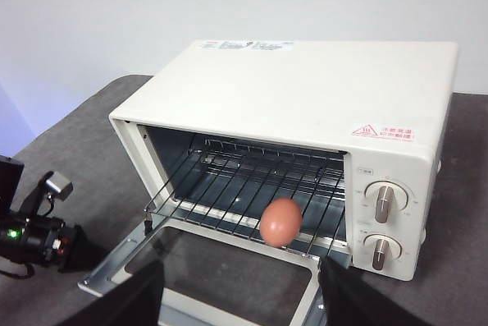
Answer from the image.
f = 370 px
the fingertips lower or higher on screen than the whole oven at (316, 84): lower
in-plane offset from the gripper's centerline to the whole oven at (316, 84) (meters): right by 0.082, then up by 0.025
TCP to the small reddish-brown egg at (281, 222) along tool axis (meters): 0.261
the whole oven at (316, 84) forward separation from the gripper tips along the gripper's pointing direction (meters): 0.310
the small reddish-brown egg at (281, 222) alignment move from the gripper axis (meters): right by 0.045, then down by 0.119
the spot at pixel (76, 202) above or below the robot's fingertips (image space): above
